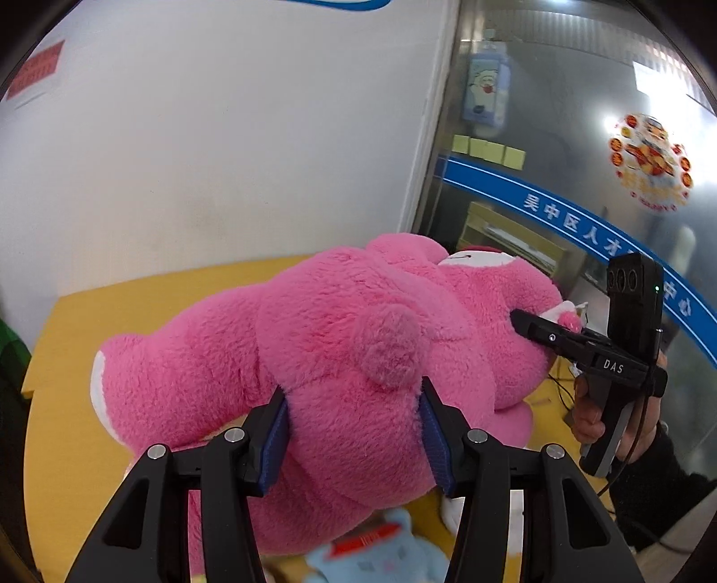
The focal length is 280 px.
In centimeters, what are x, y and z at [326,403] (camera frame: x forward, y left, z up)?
(10.1, 1.1, -3.8)

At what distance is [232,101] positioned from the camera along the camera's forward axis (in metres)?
0.55

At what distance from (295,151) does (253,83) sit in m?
0.26

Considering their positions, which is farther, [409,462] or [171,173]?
[171,173]

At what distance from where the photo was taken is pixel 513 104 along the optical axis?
0.69 m

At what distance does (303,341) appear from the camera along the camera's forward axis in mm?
107

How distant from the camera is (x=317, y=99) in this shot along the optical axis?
2.187ft

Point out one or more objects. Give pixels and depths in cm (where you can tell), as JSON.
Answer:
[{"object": "light blue plush toy", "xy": [381, 556]}, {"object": "glass partition", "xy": [582, 157]}, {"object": "big pink plush bear", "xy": [340, 358], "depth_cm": 10.4}, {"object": "yellow table", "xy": [148, 292], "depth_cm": 59.8}]

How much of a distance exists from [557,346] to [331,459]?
0.463 feet

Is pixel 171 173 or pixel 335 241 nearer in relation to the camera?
pixel 171 173

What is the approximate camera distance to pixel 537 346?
14.9cm

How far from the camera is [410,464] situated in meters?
0.10

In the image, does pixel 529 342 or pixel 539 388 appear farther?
pixel 539 388

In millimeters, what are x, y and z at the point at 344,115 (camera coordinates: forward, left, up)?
(739, 32, 604)

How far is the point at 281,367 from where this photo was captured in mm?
106

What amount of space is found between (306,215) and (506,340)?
82.6cm

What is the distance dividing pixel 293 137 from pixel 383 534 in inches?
35.94

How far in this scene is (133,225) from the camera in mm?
579
